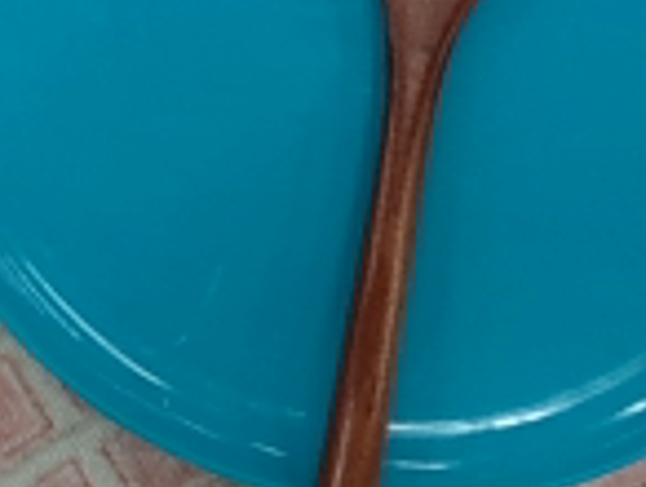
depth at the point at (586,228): 9.2 inches.
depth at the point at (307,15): 8.9 inches.
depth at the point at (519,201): 9.2 inches.
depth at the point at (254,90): 8.9 inches.
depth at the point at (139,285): 8.9 inches.
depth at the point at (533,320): 9.2 inches.
